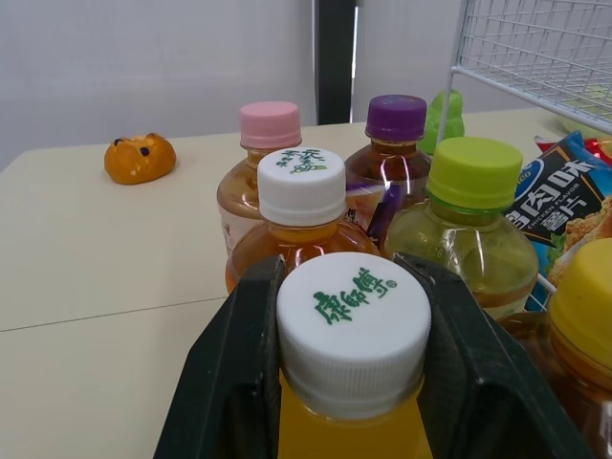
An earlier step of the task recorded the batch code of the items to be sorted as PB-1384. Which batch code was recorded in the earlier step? The recorded batch code was PB-1384.
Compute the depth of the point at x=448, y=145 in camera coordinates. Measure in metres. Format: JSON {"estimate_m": 0.134}
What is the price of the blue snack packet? Cannot be determined from the photo
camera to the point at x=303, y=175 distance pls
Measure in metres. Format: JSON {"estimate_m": 0.114}
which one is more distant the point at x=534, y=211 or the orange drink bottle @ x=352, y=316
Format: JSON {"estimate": "point at x=534, y=211"}
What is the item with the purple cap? A drink bottle
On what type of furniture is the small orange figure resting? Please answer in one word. Table
